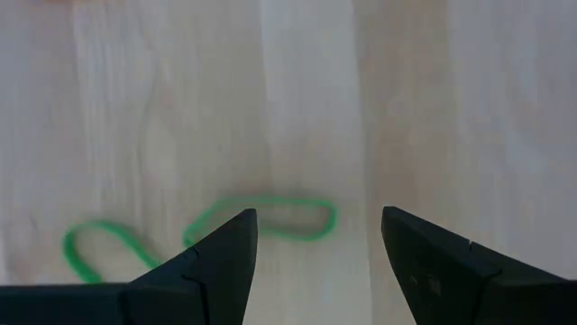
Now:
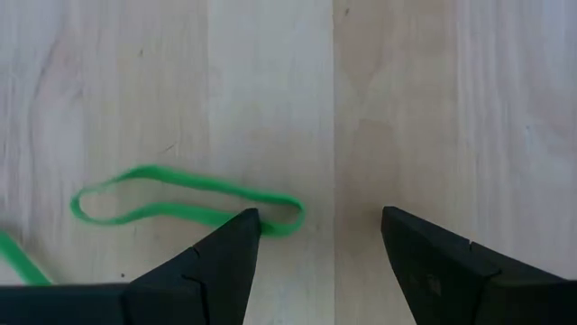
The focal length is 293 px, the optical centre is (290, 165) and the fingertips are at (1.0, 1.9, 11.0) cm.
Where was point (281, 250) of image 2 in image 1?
[317, 252]
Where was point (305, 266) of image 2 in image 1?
[339, 267]
